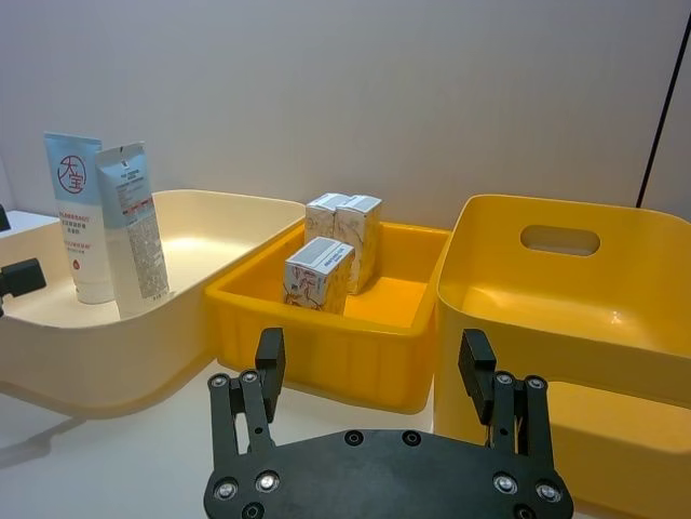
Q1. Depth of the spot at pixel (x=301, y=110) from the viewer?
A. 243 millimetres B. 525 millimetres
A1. B.

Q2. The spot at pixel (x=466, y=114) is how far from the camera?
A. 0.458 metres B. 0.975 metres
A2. A.

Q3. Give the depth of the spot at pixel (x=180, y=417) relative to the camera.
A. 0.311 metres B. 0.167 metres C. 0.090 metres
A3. A.

